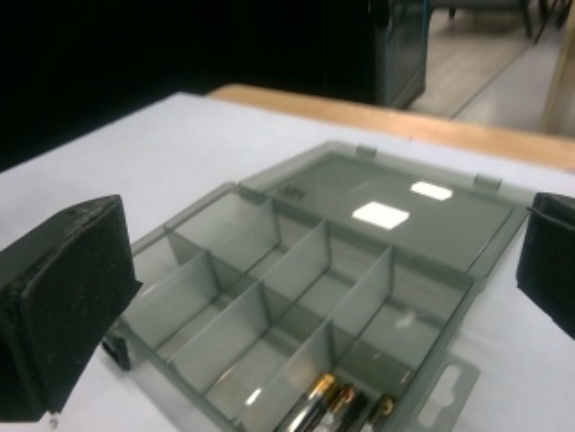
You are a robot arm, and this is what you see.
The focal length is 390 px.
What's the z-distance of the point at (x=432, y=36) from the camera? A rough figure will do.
3.29 meters or so.
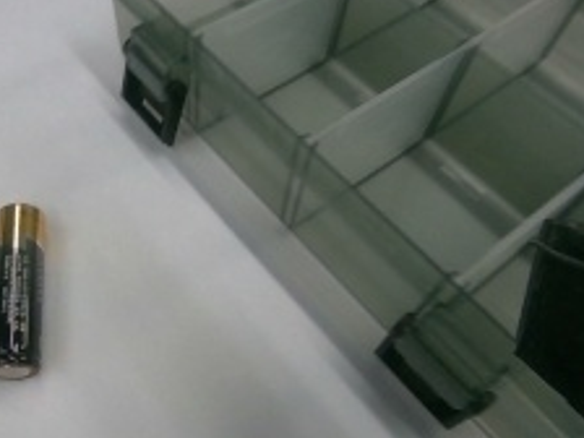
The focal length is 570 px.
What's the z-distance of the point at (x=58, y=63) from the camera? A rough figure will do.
0.20 meters or so.
